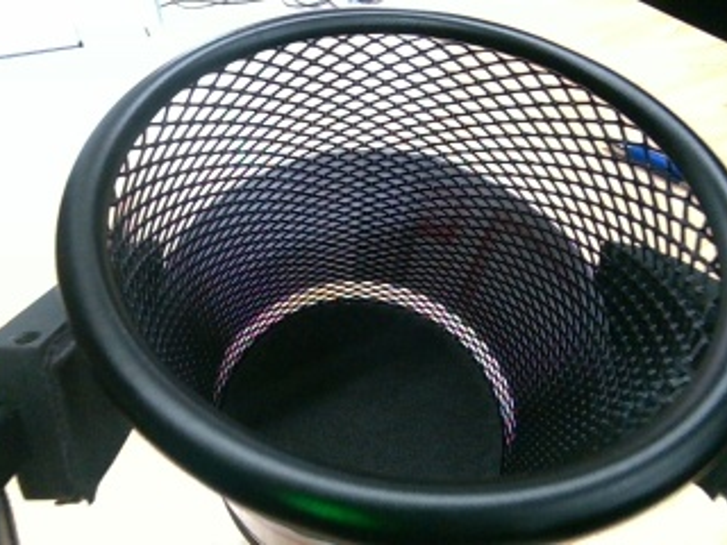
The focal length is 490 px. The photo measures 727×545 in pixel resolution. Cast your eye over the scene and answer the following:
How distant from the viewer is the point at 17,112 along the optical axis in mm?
320

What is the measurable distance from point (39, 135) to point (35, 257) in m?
0.111

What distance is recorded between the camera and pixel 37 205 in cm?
26.5

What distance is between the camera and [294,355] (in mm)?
141

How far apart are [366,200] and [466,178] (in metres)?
0.027

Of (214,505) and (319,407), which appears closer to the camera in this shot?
(319,407)

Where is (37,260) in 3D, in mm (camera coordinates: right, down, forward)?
(-163, -6, 240)

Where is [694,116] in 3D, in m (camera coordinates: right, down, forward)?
(0.254, -0.120, 0.386)

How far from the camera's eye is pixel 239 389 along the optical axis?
13.2cm

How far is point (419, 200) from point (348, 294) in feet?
0.131

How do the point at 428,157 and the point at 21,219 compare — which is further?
the point at 21,219

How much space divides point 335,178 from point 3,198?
0.787 ft

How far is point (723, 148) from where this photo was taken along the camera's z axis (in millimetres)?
358

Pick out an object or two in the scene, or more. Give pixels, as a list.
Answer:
- mesh cup [412, 282]

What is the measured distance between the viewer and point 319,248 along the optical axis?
0.460 feet

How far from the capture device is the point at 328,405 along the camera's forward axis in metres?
0.131

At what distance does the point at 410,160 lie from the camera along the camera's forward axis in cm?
12.4

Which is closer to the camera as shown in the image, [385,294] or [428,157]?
[428,157]
